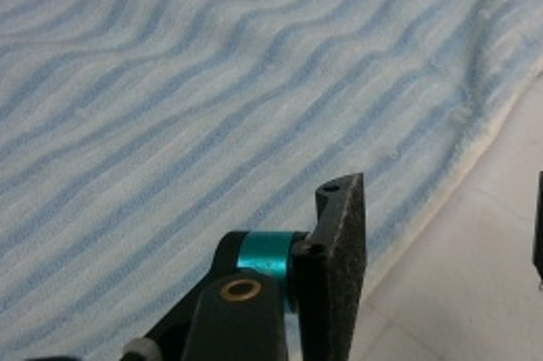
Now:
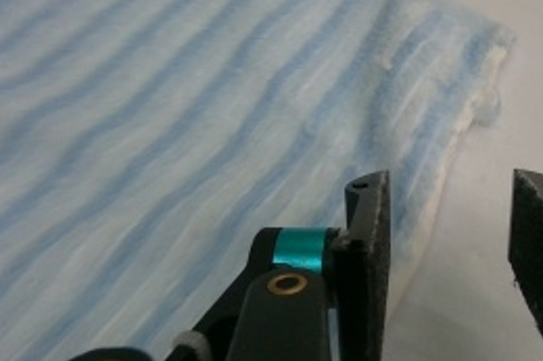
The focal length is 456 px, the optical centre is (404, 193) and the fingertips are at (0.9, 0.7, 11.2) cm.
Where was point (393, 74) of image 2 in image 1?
[492, 24]
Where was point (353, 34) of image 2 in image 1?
[466, 1]
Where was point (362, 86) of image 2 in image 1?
[470, 36]
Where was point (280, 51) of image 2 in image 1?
[415, 7]
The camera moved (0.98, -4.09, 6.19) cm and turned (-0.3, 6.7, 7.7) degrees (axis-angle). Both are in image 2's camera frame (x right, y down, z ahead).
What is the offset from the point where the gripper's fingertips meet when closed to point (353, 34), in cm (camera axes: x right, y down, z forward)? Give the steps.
Same point in image 1: (466, 1)
Lens distortion: small
Corrected for the turn = (466, 1) rotated by (0.3, -6.7, -7.7) degrees = (386, -4)
Shift in y = -4 - 34 = -38 px
Pixels from centre = -4 - 193 = -197 px
Depth = (focal length × move down - pixels from centre × move ahead) / shift = (456 × (-4.09) - (-197) × 6.19) / (-38) = (-1865.04 - (-1219.43)) / (-38) = -645.61 / (-38) = 17.0 cm
Right of the camera = (x - centre x) × depth / focal length = (353 - 404) × 17.0 / 456 = -1.9 cm
Down from the camera = (y - centre y) × depth / focal length = (34 - 193) × 17.0 / 456 = -5.9 cm
From the fingertips = (right, down, depth) - fingertips = (-1.9, -5.9, 17.0) - (0.9, 0.7, 11.2) = (-2.8, -6.6, 5.8) cm
Is that point where the fingertips would close? no
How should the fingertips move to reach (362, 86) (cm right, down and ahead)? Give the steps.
Same point in image 1: (470, 36)
Lens distortion: small
Corrected for the turn = (470, 36) rotated by (0.3, -6.7, -7.7) degrees = (395, 31)
Shift in y = 31 - 86 = -55 px
Pixels from centre = 31 - 193 = -162 px
Depth = (focal length × move down - pixels from centre × move ahead) / shift = (456 × (-4.09) - (-162) × 6.19) / (-55) = (-1865.04 - (-1002.78)) / (-55) = -862.26 / (-55) = 15.7 cm
Right of the camera = (x - centre x) × depth / focal length = (362 - 404) × 15.7 / 456 = -1.4 cm
Down from the camera = (y - centre y) × depth / focal length = (86 - 193) × 15.7 / 456 = -3.7 cm
From the fingertips = (right, down, depth) - fingertips = (-1.4, -3.7, 15.7) - (0.9, 0.7, 11.2) = (-2.3, -4.4, 4.5) cm
Is that point where the fingertips would close? no
